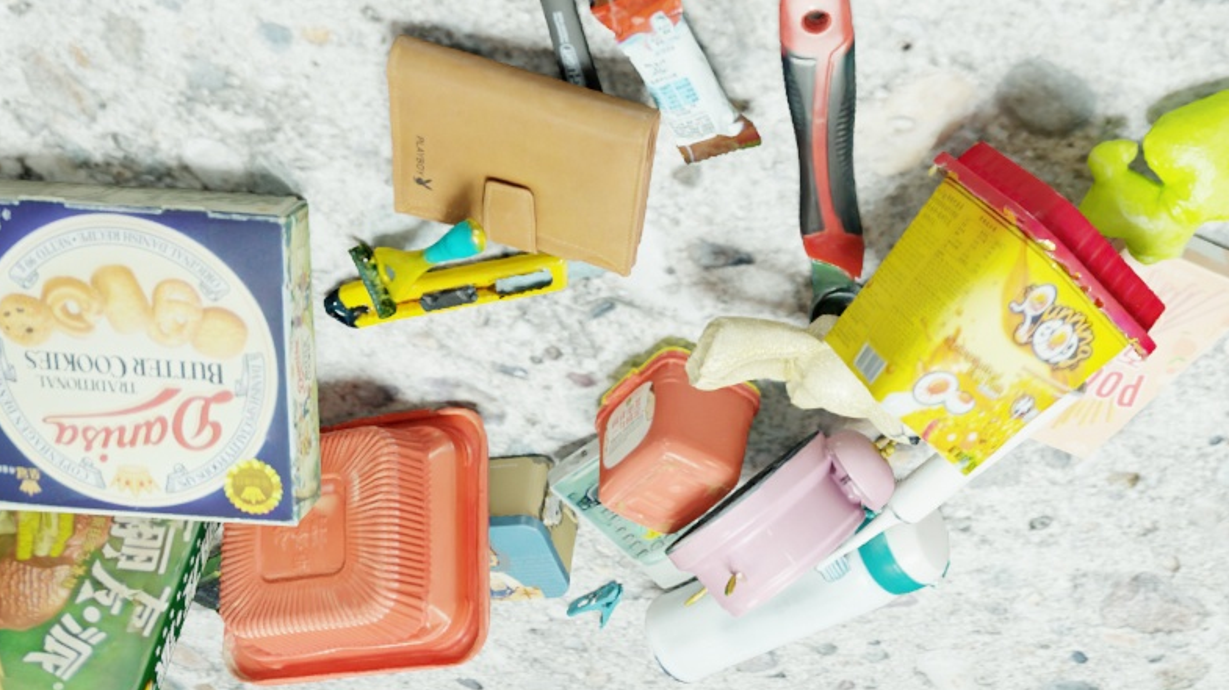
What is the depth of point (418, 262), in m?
0.731
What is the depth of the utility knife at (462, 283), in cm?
80.1
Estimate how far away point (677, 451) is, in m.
0.806
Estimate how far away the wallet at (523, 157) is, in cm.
70.9
